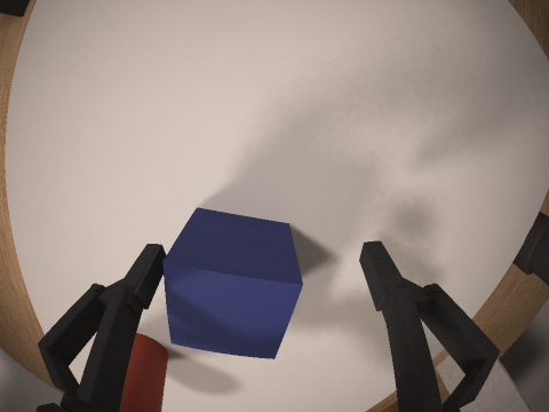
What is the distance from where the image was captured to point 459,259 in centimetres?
19.1

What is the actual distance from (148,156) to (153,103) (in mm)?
35

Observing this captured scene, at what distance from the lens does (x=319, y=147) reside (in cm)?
14.7

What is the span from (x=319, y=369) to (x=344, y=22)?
337 mm

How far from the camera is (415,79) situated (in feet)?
0.428

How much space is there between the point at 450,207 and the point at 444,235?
27 millimetres

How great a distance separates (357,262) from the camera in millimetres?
182

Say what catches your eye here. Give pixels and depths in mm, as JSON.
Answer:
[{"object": "cup", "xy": [145, 377], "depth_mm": 165}, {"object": "block", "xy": [231, 284], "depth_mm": 104}]

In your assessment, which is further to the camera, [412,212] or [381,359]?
[381,359]

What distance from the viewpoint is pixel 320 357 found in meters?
0.231

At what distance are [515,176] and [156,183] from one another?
1.093 feet

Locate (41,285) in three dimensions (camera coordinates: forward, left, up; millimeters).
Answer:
(185, 286, -98)

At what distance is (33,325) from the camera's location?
49.26 inches

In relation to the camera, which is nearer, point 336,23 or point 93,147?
point 336,23

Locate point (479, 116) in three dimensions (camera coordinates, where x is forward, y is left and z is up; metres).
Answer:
(0.139, -0.171, 0.075)

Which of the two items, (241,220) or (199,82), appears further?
(241,220)

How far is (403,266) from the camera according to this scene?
0.187 m

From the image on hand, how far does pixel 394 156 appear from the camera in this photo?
15.1 centimetres
